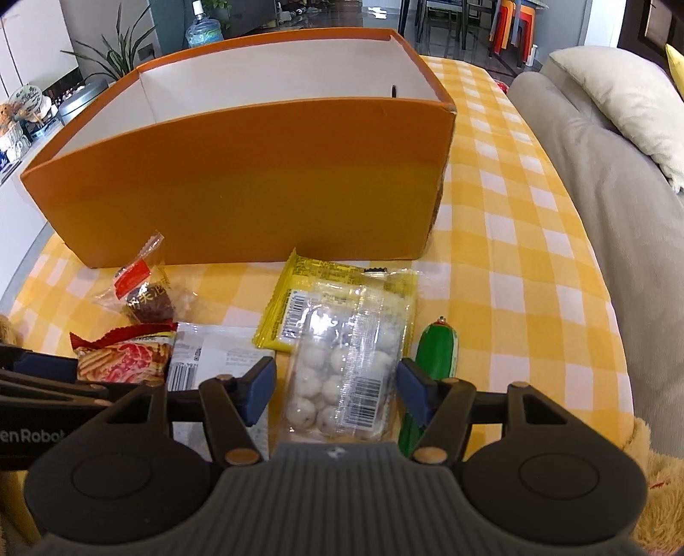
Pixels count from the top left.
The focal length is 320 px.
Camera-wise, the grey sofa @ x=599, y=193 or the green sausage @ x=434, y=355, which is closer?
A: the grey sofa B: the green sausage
B

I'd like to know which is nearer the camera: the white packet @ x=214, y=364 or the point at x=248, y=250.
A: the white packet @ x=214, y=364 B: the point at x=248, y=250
A

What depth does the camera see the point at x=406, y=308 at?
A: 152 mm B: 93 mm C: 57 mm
A

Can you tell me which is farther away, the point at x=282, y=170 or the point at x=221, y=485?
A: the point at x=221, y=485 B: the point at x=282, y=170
B

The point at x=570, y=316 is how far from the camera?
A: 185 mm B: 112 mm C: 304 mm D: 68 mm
A

